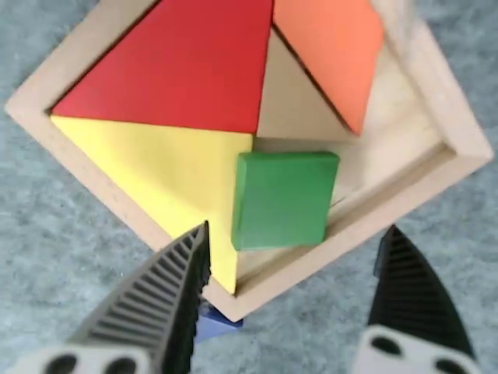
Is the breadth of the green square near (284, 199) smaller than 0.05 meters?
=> Yes.
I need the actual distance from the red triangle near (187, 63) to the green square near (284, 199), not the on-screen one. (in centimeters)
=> Approx. 5.7 centimeters.
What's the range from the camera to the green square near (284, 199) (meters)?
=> Approx. 0.128 meters.
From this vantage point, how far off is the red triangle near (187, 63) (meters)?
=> Approx. 0.114 meters.
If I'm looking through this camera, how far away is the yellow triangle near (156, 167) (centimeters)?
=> Approx. 12.8 centimeters.
